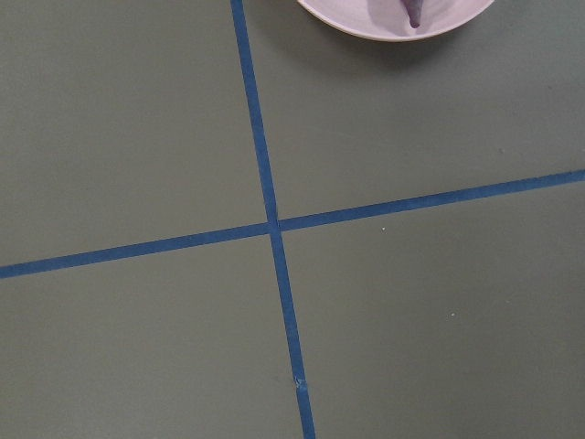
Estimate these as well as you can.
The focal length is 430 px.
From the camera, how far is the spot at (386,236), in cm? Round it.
37

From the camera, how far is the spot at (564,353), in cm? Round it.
38

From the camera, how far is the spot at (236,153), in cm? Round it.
37

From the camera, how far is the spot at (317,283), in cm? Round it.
37

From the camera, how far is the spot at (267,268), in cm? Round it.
37

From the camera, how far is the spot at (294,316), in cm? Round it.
37

